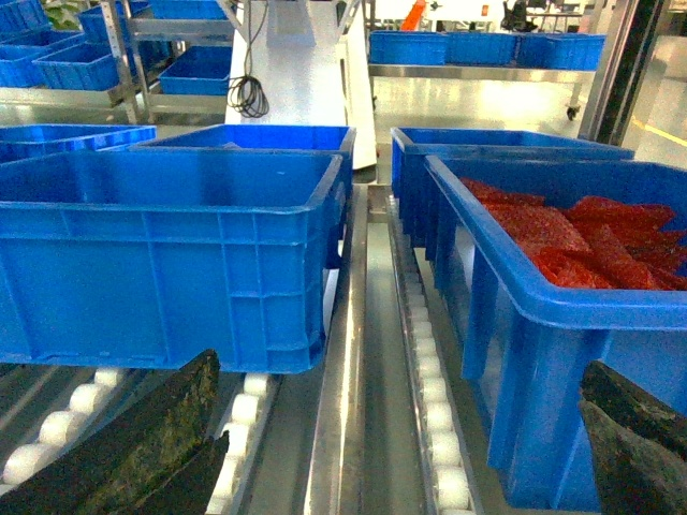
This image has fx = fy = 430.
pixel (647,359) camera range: 0.232 metres
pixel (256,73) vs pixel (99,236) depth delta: 0.962 metres
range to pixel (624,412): 0.082 metres
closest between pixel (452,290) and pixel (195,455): Pixel (195,455)
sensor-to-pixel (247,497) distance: 0.330 metres
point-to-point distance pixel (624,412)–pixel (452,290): 0.440 metres
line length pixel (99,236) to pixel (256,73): 1.122 metres
